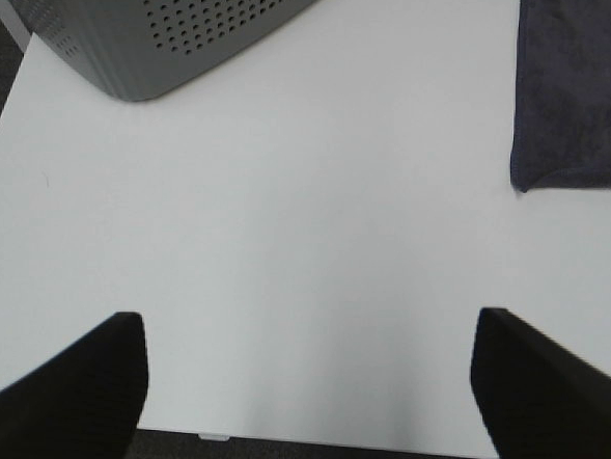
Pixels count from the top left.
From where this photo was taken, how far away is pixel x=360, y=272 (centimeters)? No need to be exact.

37 cm

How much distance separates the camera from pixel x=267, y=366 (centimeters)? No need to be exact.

34 cm

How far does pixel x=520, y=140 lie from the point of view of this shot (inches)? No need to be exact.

16 in

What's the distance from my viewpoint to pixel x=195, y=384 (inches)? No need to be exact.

13 in

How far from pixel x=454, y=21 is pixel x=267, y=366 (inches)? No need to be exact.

14 in

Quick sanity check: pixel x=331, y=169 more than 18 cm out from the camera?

Yes

